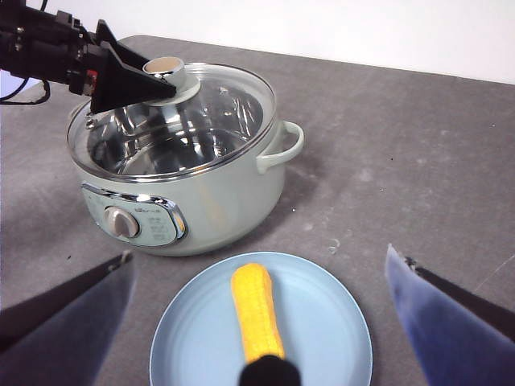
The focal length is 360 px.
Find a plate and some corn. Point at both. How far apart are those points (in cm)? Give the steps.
Plate: pixel (197, 350), depth: about 5.8 cm
Corn: pixel (251, 281), depth: about 35.6 cm
Difference in the image plane: about 6.3 cm
Depth difference = 35.6 - 5.8 = 29.8 cm
Straight-line distance = sqrt(difference in the image plane^2 + depth difference^2) = sqrt(6.3^2 + 29.8^2) = 30.5 cm
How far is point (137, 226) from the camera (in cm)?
36.7
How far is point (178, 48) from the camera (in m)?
0.909
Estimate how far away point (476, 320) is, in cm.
7.5
